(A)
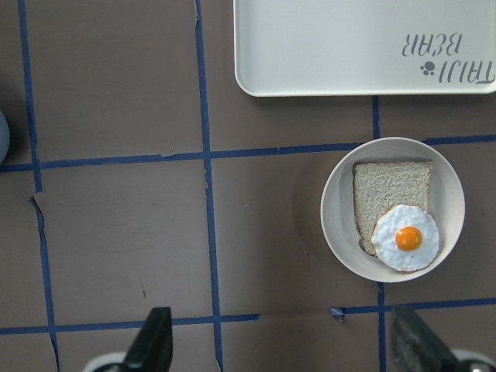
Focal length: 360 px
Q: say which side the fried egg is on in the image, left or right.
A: right
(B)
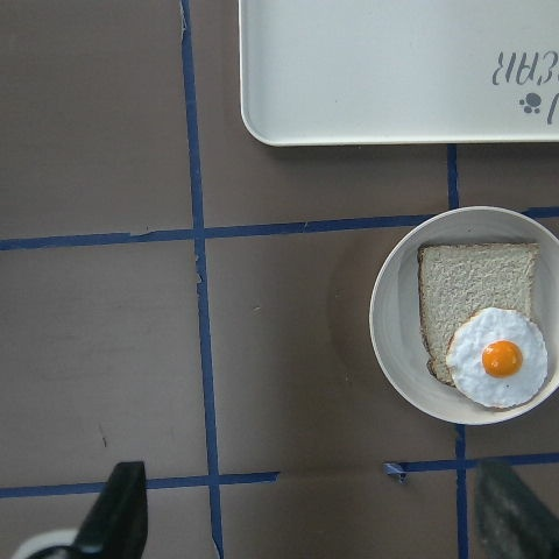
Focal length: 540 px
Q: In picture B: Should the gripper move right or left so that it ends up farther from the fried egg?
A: left
